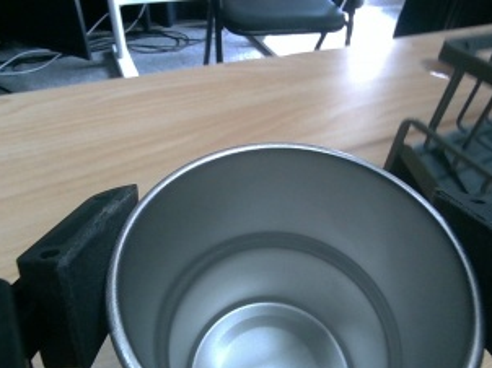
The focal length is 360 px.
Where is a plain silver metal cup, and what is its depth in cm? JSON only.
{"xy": [290, 280], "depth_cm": 11.7}
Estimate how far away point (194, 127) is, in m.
0.284
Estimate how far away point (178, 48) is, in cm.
178.6
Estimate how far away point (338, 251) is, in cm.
10.1
